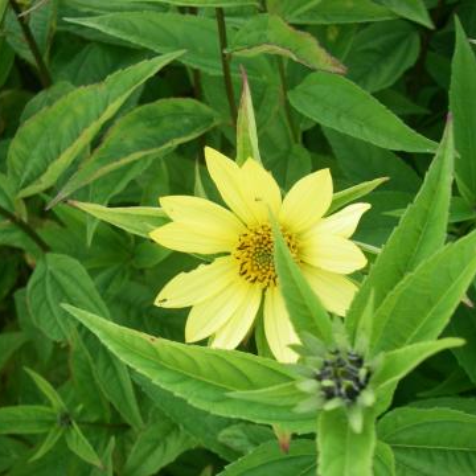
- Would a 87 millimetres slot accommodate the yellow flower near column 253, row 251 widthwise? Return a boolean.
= true
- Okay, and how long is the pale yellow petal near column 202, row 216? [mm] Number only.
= 25
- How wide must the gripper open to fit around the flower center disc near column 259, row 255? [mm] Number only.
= 17
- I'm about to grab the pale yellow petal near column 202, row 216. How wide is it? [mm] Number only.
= 9
